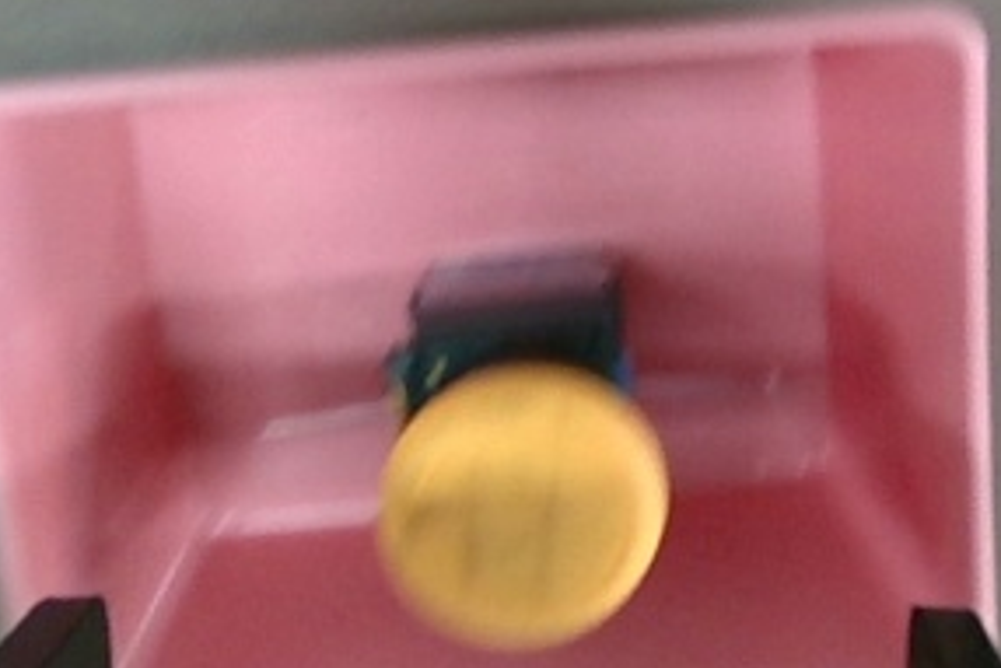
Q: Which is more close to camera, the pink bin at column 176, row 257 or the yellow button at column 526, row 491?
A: yellow button
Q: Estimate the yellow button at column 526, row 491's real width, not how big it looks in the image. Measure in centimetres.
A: 3.8
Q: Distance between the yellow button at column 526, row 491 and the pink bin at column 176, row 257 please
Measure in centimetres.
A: 10.1
